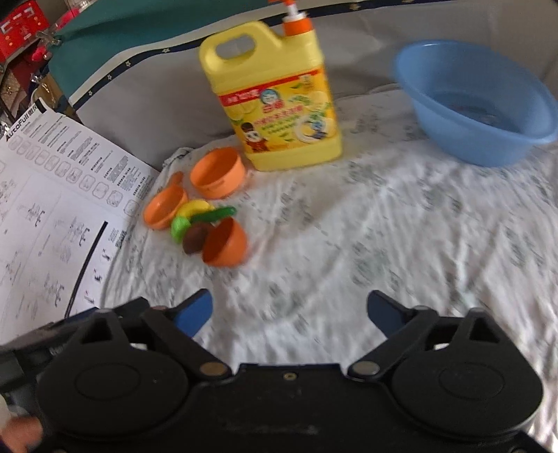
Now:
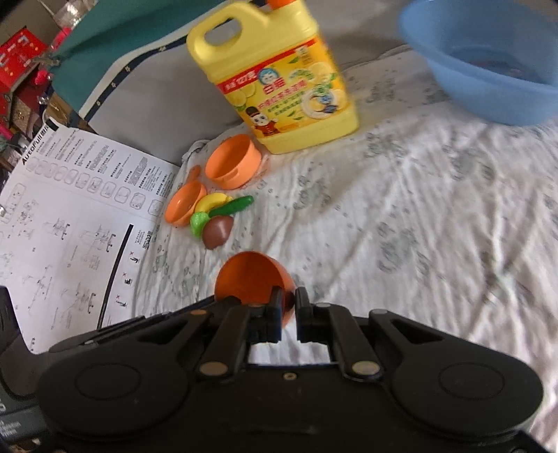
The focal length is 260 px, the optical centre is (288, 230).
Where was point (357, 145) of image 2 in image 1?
[339, 171]
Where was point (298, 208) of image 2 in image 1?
[279, 223]
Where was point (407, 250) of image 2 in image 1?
[380, 268]
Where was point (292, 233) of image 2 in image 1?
[272, 245]
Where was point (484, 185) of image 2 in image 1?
[452, 216]
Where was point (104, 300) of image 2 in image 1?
[72, 294]
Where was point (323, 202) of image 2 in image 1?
[304, 219]
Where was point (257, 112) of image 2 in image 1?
[252, 128]
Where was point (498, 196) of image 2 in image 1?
[464, 226]
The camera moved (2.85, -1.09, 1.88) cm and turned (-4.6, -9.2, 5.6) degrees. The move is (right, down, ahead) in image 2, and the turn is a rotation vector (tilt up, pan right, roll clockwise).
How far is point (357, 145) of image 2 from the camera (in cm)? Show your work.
Match in image 1: (339, 171)
Lens distortion: too large to triangulate
Estimated depth ~ 31.1 cm
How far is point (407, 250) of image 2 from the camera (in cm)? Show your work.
Match in image 1: (380, 268)
Lens distortion: too large to triangulate
Estimated depth ~ 22.6 cm
